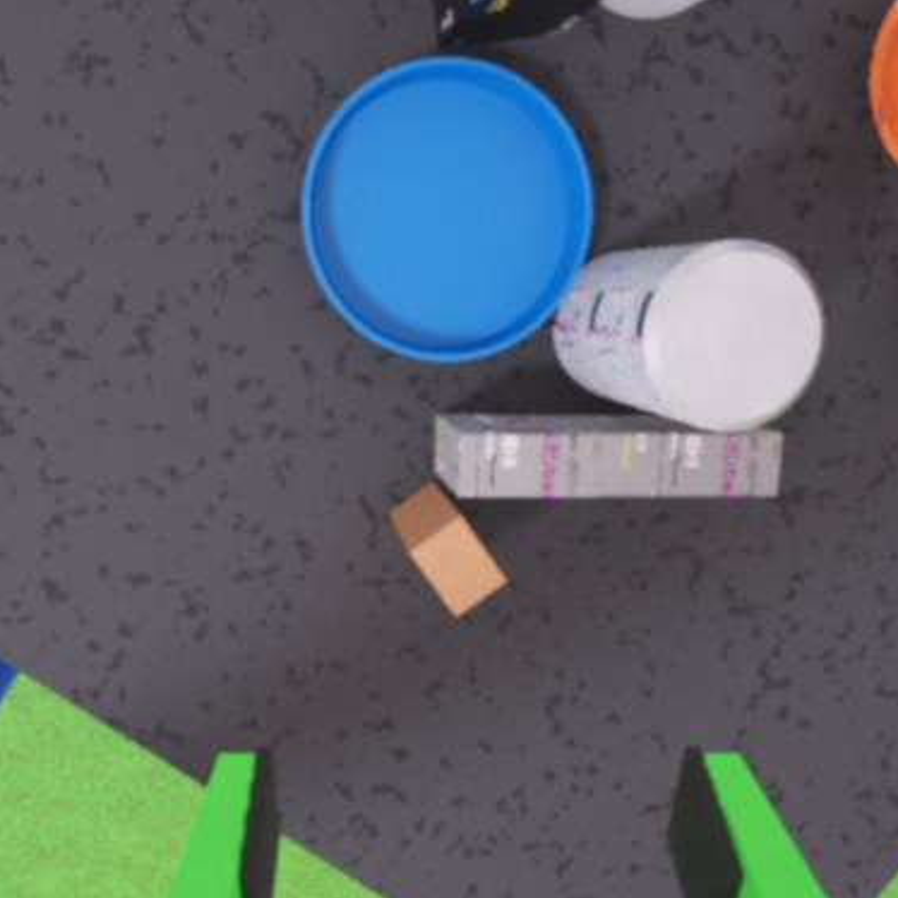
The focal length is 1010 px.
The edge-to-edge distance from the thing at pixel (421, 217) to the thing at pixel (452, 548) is 5.8 centimeters.
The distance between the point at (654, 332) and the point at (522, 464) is 8.6 centimeters.
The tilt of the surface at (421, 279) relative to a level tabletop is 0°.
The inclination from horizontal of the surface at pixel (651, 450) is 0°.
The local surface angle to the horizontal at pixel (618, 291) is 90°.
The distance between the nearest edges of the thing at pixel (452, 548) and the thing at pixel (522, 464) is 0.5 centimeters.
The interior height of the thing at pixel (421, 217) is 1.8 centimeters.
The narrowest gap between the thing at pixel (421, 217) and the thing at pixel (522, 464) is 2.6 centimeters.
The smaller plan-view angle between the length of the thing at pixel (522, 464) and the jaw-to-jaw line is 1°.
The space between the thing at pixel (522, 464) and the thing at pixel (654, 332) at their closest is 0.9 centimeters.
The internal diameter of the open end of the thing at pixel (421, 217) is 11.8 centimeters.
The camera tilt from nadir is 13°.
